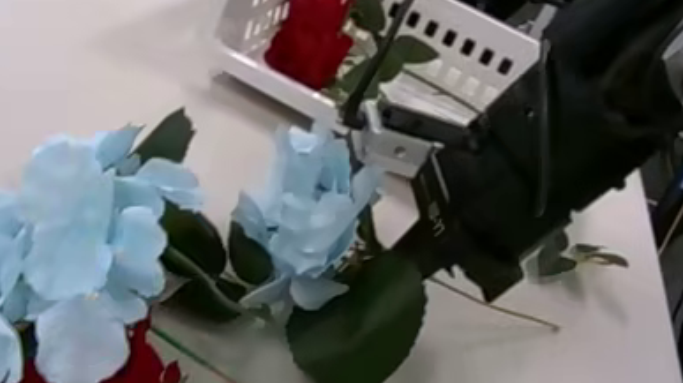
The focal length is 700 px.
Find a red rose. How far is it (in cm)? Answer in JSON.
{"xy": [311, 43], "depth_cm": 67.5}
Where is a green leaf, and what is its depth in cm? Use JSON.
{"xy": [355, 345], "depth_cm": 38.7}
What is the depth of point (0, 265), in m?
0.300
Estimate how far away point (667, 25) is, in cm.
35.4
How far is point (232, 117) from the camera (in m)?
0.648
